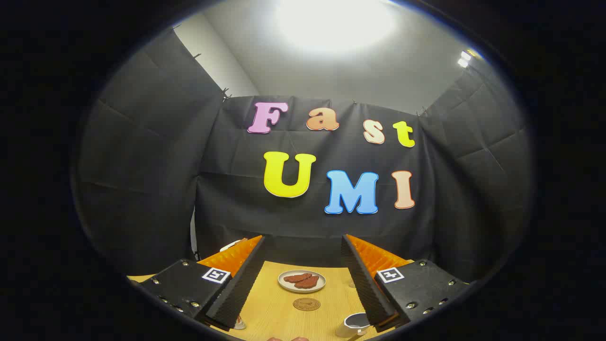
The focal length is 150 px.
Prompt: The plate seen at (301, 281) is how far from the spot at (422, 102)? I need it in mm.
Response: 3012 millimetres

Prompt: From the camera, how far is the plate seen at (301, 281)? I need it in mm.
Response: 492 millimetres

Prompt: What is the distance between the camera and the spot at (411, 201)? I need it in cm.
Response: 89.3 centimetres

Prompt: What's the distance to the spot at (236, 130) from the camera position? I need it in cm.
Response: 94.4 centimetres

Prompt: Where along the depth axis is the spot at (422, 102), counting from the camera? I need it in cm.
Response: 176.6 centimetres

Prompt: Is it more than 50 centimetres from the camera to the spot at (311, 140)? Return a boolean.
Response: true

